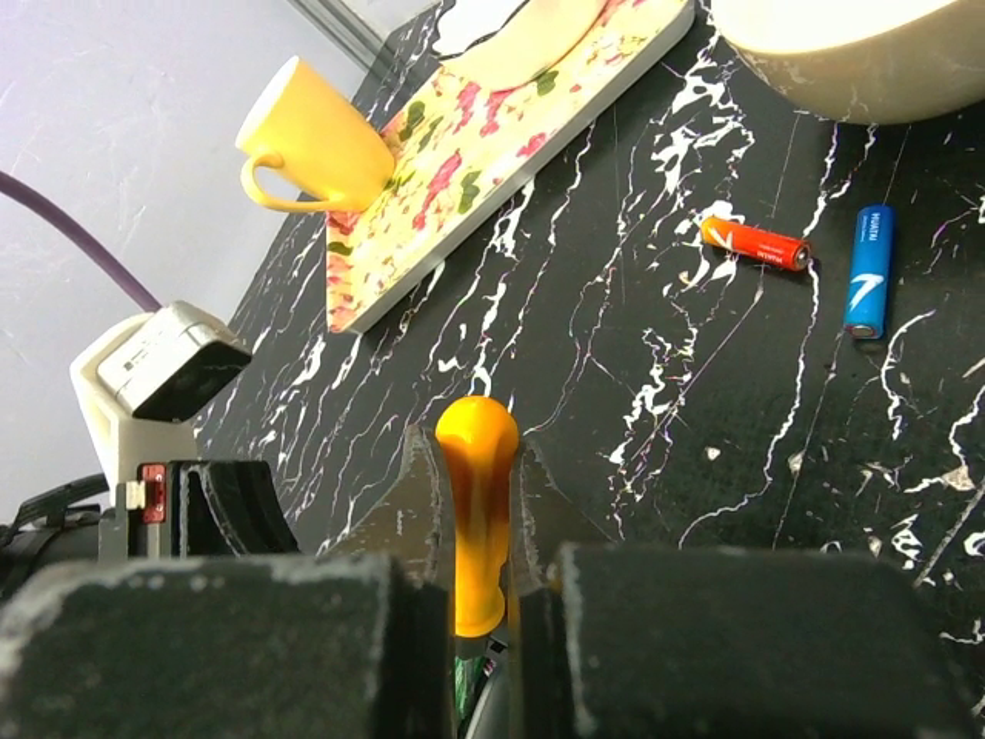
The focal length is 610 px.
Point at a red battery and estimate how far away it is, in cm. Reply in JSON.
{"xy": [788, 253], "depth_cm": 20.2}
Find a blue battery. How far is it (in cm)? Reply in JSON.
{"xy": [873, 227], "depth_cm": 18.6}
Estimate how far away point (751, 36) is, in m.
0.195
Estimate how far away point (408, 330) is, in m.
0.370
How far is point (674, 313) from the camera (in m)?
0.237
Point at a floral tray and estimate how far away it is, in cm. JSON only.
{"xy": [467, 145], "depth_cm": 41.7}
